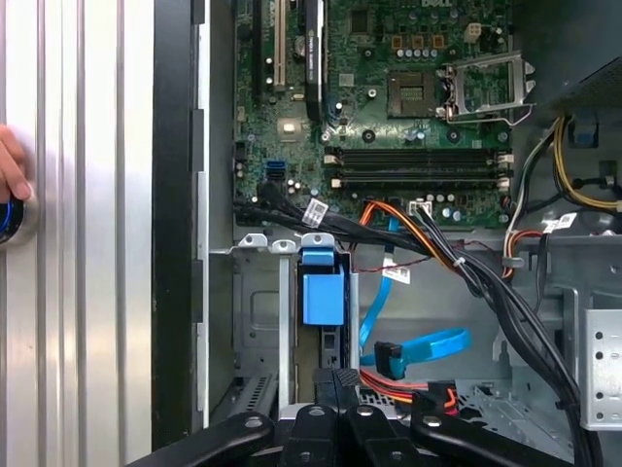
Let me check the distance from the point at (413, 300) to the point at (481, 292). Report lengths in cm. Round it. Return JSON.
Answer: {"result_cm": 9}
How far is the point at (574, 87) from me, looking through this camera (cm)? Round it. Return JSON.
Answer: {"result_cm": 26}
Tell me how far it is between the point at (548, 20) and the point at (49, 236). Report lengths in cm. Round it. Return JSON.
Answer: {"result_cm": 48}
